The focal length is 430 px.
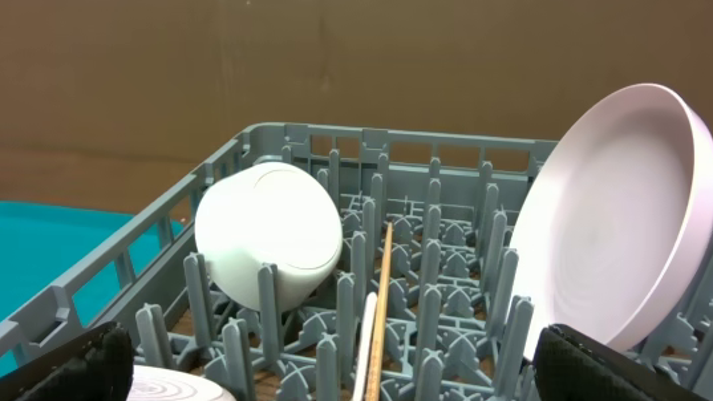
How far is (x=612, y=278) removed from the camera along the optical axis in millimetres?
259

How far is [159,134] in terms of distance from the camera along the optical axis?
657mm

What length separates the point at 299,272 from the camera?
0.991 ft

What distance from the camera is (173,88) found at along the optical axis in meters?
0.619

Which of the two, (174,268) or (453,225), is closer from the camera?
(174,268)

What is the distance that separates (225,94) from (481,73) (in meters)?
0.353

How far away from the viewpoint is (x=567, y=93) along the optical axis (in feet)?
1.772

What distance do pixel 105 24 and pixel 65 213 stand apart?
0.289 meters

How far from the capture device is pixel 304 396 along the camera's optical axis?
0.272 m

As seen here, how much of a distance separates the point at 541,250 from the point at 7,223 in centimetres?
57.2

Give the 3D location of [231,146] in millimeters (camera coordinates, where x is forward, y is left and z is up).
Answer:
(451, 133, 57)

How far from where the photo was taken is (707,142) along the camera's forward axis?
21.1 centimetres

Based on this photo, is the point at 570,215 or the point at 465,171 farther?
the point at 465,171

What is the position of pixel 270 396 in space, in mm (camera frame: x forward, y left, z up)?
(294, 59, -134)

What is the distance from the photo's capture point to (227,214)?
296 mm

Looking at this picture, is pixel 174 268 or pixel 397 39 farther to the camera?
pixel 397 39

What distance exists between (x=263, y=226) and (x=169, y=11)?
435mm

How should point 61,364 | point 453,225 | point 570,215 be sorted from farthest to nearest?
point 453,225
point 570,215
point 61,364

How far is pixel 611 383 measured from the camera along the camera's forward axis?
7.3 centimetres

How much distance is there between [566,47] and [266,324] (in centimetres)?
46.7

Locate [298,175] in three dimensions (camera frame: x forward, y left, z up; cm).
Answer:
(34.3, 4.7, 2.0)

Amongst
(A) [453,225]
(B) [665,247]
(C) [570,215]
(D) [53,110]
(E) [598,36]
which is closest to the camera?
(B) [665,247]

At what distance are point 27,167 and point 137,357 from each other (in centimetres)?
52.5
